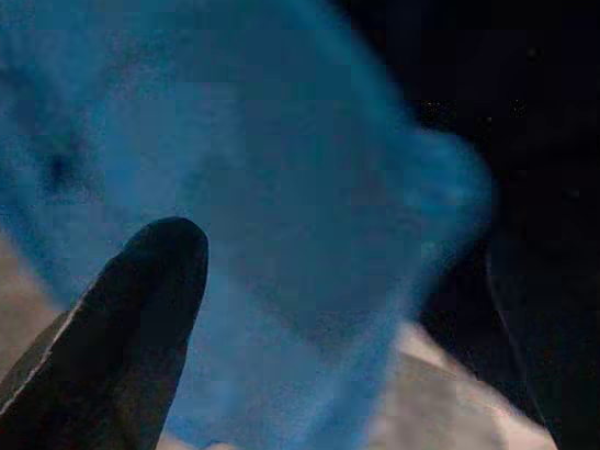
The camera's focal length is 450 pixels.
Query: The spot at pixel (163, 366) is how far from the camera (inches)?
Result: 3.1 in
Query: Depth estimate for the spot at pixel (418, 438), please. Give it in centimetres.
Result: 69.3 cm
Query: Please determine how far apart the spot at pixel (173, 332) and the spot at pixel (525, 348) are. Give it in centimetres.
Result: 6.5 cm
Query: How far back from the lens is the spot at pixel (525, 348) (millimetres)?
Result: 81 mm
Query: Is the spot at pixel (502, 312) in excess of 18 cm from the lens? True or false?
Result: False
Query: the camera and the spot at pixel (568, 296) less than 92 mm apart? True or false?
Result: True
